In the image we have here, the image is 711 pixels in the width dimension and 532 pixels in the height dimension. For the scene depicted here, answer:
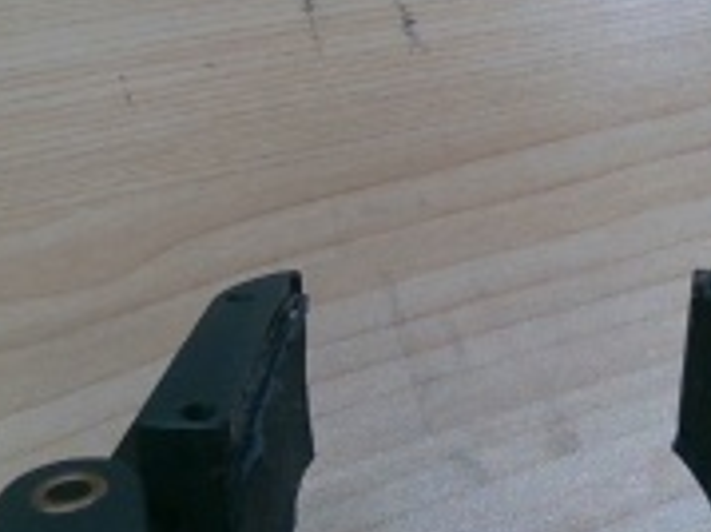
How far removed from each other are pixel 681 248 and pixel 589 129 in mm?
33

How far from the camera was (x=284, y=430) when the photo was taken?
93mm

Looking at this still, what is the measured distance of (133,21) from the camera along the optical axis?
201 mm

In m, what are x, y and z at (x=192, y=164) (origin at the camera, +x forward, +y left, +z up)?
(0.178, 0.033, 0.020)

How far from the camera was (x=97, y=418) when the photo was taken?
0.493ft

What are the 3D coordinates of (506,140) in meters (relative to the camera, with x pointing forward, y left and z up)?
(0.178, -0.031, 0.026)

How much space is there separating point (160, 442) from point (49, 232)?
0.108 m

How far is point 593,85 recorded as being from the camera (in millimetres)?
185

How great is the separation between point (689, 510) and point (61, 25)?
166 millimetres

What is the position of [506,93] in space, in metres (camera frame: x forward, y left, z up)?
(0.185, -0.033, 0.037)

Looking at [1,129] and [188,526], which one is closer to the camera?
[188,526]

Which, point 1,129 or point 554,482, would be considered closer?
point 554,482

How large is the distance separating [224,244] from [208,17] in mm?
62

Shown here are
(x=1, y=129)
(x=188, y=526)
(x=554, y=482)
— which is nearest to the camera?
(x=188, y=526)

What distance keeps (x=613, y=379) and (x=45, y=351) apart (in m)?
0.101

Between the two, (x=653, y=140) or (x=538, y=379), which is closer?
(x=538, y=379)

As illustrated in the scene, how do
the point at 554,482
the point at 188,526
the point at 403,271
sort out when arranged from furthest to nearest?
the point at 403,271, the point at 554,482, the point at 188,526

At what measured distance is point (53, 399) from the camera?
153 millimetres

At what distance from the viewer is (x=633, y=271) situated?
0.525 ft

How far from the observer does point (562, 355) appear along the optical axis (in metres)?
0.152

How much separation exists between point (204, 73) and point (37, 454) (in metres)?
0.088

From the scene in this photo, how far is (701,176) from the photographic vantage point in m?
0.171

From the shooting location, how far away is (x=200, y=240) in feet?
0.553
